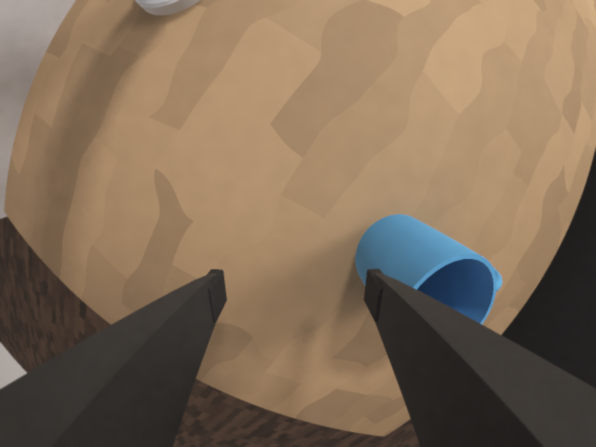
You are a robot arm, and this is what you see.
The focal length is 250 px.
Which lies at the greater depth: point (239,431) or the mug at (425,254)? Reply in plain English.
Of point (239,431) and the mug at (425,254), the more distant from the viewpoint is point (239,431).
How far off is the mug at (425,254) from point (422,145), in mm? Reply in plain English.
The direct distance between point (422,145) and the mug at (425,254) works out to 114 millimeters.
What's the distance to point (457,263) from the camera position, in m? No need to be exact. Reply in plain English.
The camera is separated from point (457,263) by 0.17 meters.
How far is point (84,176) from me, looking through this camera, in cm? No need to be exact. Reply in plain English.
Point (84,176) lies at roughly 19 centimeters from the camera.
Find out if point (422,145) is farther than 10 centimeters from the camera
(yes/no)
Yes
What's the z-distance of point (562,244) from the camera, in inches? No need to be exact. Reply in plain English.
Point (562,244) is at a depth of 15 inches.
